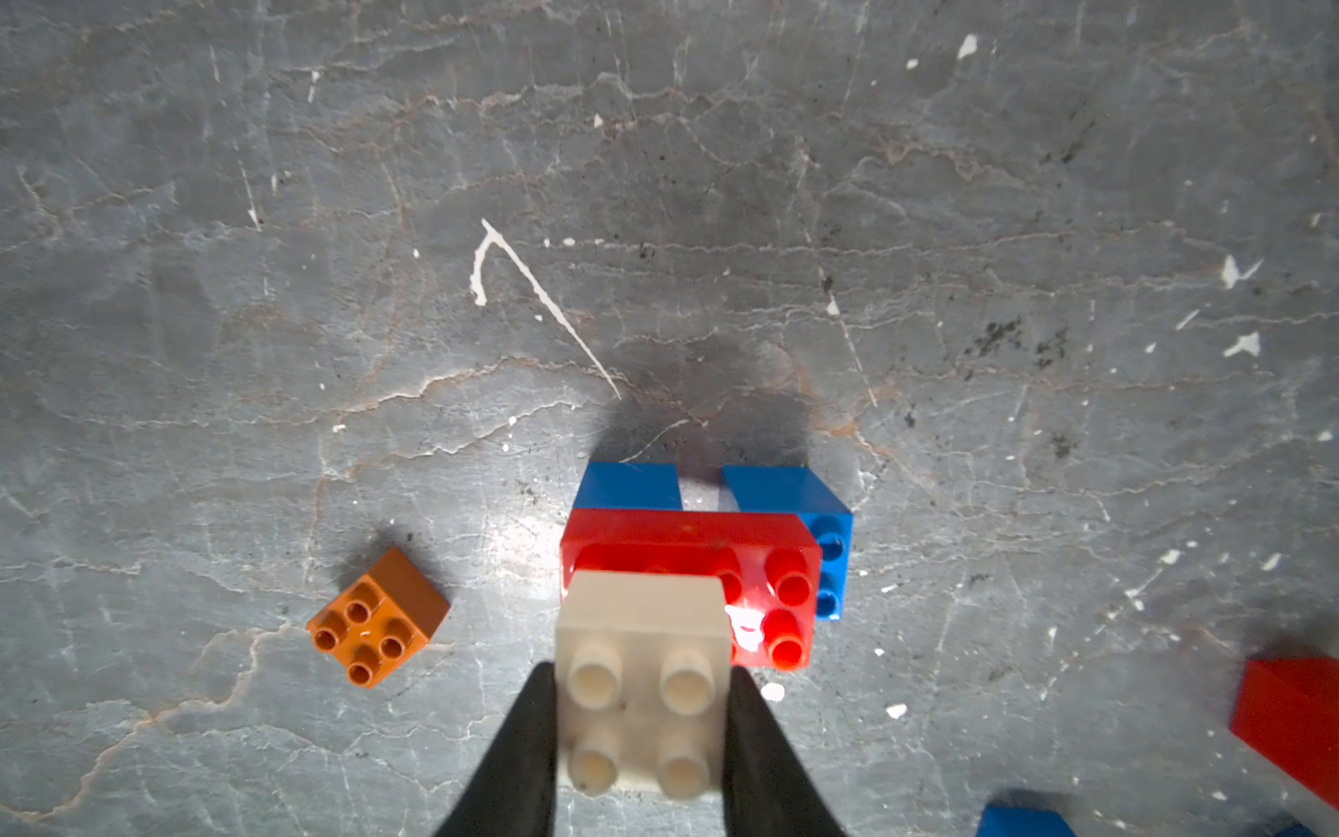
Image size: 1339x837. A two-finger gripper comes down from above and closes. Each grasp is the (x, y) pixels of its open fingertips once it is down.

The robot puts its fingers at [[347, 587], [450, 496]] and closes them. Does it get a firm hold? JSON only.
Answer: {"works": false, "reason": "finger_hits_object"}

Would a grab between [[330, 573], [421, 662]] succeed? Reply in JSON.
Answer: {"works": true}

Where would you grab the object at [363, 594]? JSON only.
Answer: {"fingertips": [[307, 654], [477, 565]]}

